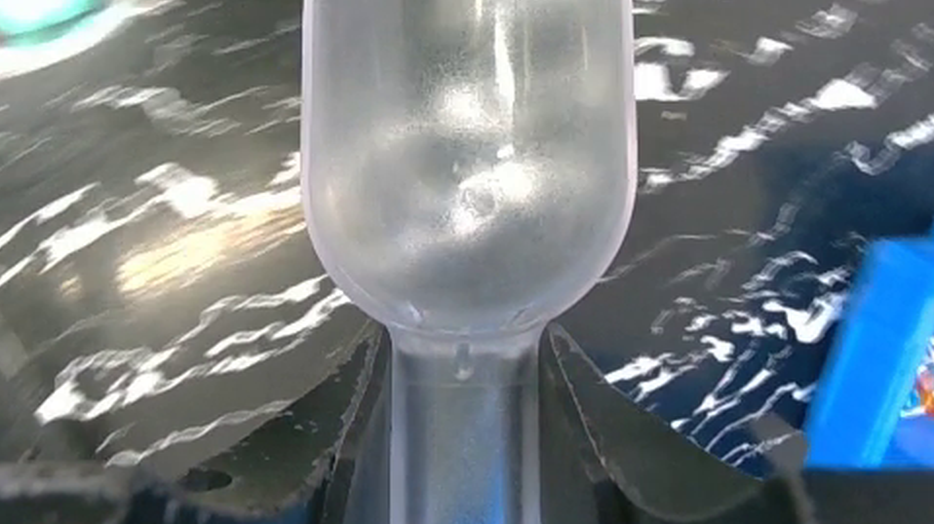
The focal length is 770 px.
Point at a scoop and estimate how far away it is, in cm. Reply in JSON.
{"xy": [468, 51], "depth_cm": 12.9}
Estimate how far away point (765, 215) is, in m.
0.362
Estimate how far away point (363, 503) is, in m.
0.087
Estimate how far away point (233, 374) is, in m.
0.299
